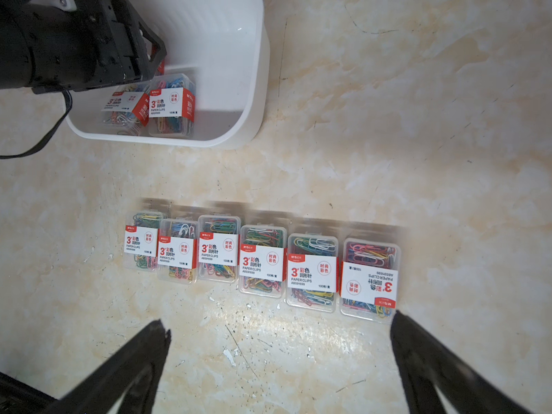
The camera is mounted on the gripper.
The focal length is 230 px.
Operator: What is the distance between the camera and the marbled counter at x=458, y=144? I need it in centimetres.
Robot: About 22.2 cm.
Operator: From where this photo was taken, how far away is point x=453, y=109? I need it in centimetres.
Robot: About 22.3 cm.
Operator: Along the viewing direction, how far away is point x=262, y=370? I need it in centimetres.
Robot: About 27.6 cm.
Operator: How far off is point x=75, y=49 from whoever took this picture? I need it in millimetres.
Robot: About 197 mm.
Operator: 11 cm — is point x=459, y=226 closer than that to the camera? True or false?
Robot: False.
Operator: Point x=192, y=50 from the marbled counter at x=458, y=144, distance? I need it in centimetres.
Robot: About 33.0 cm.
